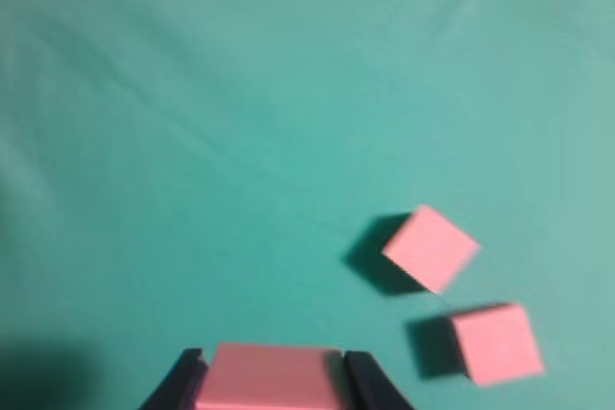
the diamond @ (x=431, y=248) how wide
Answer in centimetres. Roughly is fine. Don't use digits.
three centimetres
Looking at this photo, what's the depth of the held cube @ (x=270, y=408) (centimetres)? Roughly is fine. Don't use digits.
nine centimetres
In this picture, how far from the camera is the diamond @ (x=431, y=248) (centimetres)? Roughly is fine. Don't use digits.
twenty-four centimetres
